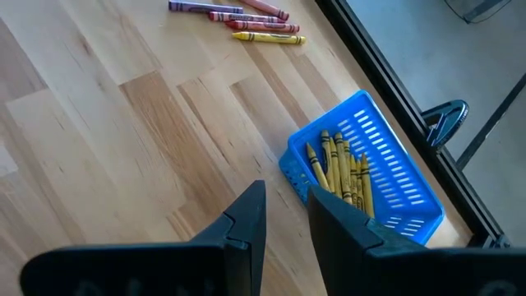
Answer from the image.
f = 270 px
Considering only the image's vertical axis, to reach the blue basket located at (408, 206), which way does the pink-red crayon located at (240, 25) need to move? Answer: down
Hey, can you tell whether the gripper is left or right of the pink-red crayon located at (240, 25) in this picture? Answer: right
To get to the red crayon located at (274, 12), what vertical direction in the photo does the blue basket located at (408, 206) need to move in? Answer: up
